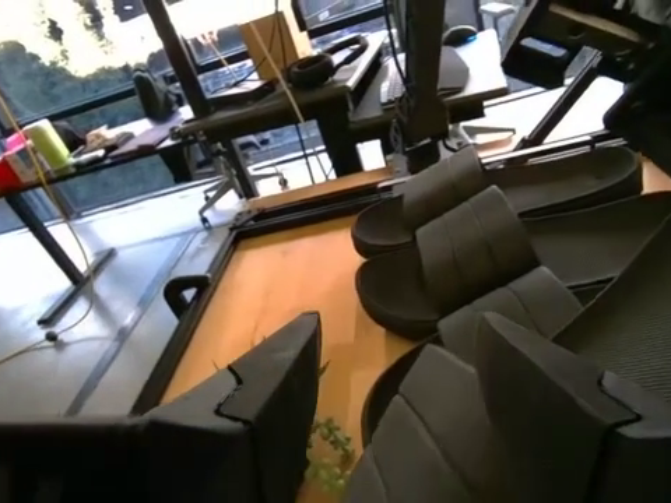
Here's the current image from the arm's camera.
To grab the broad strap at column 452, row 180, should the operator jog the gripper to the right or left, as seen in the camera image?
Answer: right
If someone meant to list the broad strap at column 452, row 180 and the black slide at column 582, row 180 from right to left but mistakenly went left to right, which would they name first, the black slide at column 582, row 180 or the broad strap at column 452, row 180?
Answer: the broad strap
